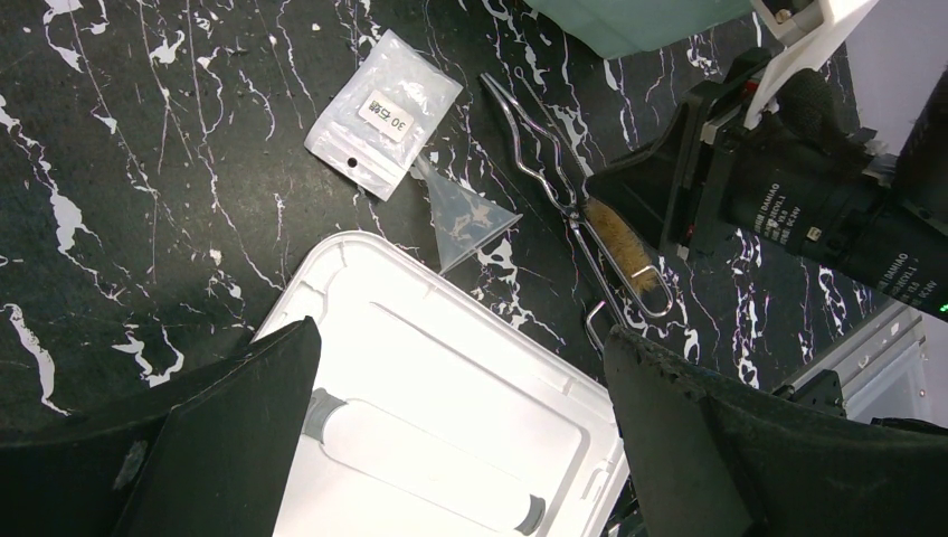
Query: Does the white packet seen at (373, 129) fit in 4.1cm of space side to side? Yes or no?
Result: No
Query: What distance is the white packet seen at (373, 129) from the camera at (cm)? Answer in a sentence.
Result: The range from the camera to the white packet seen at (373, 129) is 29.1cm.
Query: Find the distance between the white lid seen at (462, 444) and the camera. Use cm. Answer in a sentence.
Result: The white lid seen at (462, 444) appears at a camera distance of 33.0cm.
